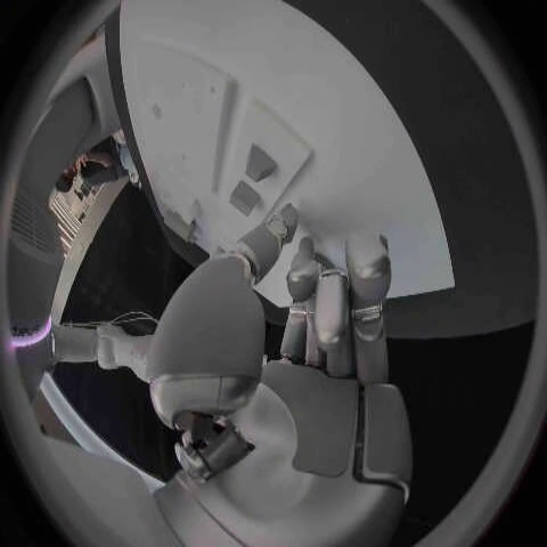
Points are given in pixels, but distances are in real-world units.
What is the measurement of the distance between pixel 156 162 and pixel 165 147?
50mm

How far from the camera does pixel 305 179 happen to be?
0.11 metres

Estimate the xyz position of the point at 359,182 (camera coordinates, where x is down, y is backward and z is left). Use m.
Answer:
(-0.051, -0.095, -0.059)

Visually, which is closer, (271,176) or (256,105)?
(256,105)

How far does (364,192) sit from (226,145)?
0.12m

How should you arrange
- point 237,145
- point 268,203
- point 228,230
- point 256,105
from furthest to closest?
point 228,230
point 268,203
point 237,145
point 256,105

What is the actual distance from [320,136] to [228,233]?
18.1 centimetres

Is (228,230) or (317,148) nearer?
(317,148)

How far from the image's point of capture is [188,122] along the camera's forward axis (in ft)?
0.34

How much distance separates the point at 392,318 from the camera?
0.692 feet

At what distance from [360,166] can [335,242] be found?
0.07 metres

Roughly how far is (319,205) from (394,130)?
76 millimetres

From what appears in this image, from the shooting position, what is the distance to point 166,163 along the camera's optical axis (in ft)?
0.52

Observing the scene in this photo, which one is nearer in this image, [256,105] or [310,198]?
[256,105]

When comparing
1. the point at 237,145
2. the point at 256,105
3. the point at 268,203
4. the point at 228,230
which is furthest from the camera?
the point at 228,230

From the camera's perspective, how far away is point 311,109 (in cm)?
7.4

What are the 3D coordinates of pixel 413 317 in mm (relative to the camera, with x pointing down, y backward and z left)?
(55, -180, -209)

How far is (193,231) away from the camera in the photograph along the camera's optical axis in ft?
0.92

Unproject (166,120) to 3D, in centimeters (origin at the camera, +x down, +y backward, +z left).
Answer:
(-12.3, -10.5, 11.0)

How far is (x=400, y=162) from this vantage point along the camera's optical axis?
69mm

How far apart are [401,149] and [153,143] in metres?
0.26

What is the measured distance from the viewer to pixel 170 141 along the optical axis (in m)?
0.13

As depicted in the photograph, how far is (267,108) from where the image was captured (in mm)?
83
